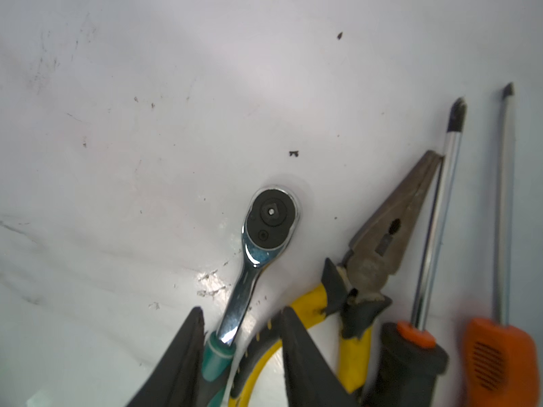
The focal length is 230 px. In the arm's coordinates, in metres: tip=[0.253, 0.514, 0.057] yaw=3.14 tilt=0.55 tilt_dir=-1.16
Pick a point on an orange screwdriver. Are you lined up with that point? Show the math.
Orange screwdriver: pixel (503, 382)
Going straight down, the gripper lands at: (252, 290)
Offset right in the image: about 0.104 m
Offset up in the image: about -0.021 m
Image right, in the arm's axes = (cos(yaw), sin(yaw)) = (cos(3.14), sin(3.14)) = (-1.000, 0.002)
Image up, in the arm's axes = (-sin(yaw), cos(yaw)) = (-0.002, -1.000)
Move = offset right * image right + offset up * image up = 0.104 * (-1.000, 0.002) + (-0.021) * (-0.002, -1.000) = (-0.104, 0.021) m
Target = tip + move = (0.253, 0.514) + (-0.104, 0.021) = (0.149, 0.535) m
Distance to move = sqrt((-0.104)^2 + 0.021^2) = 0.106 m
Lined up (within 0.02 m)? 0.106 >= 0.02, so no
